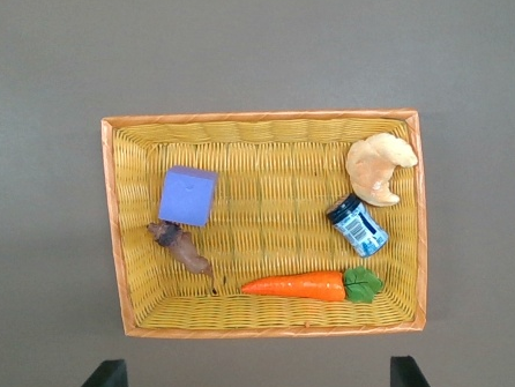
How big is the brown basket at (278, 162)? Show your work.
Physical span ≈ 39.7 cm
Edges: (111, 228), (425, 220)
Span in the image = √((425 − 111)² + (228 − 220)²) = 314 px
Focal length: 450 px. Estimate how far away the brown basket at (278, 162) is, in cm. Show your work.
Distance = focal length × physical span ÷ span in the image = 450 × 39.7 ÷ 314 = 56.9 cm
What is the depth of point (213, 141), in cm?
60.3
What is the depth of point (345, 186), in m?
0.615
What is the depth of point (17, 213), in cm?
62.7
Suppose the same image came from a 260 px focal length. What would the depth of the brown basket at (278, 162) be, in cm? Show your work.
Distance = focal length × physical span ÷ span in the image = 260 × 39.7 ÷ 314 = 32.9 cm
